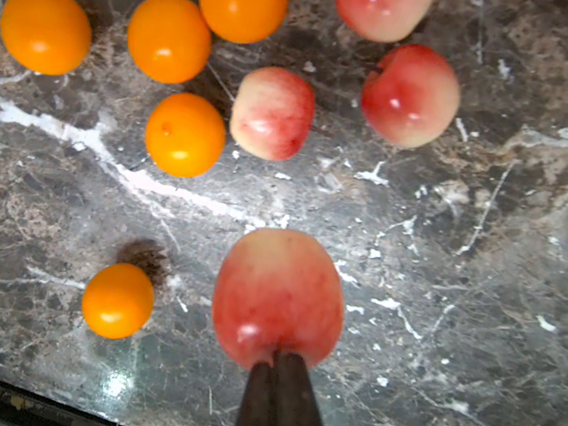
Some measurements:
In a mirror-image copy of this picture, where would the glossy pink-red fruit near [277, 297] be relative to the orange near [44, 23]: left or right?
left
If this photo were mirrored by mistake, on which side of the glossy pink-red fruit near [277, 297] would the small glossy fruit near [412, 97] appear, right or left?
left
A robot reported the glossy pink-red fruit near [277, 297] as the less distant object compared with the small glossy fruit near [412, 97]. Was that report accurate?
yes
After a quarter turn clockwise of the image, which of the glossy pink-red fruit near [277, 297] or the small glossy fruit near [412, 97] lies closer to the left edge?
the glossy pink-red fruit
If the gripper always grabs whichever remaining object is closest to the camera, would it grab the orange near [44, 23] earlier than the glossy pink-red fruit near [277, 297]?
no
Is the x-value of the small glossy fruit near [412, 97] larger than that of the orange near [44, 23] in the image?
yes
